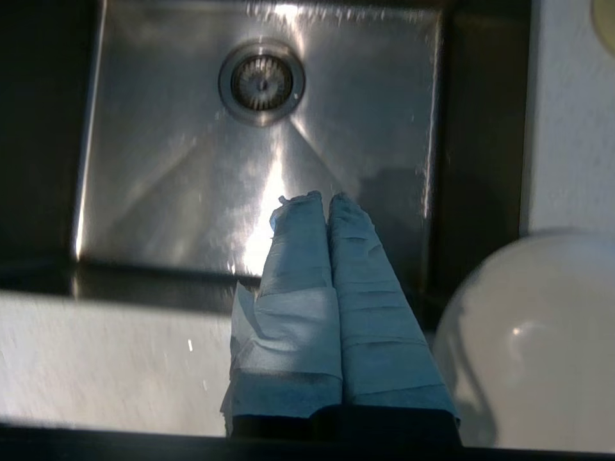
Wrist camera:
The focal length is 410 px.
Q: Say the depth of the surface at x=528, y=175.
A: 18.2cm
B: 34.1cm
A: B
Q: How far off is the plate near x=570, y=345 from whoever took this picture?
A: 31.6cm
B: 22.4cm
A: A
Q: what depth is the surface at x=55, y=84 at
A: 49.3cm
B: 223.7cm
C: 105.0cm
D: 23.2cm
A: A
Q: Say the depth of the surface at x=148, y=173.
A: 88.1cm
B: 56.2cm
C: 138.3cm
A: B
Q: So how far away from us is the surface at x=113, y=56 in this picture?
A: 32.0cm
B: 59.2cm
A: B
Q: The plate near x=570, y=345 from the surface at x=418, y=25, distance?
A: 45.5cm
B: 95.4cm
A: A
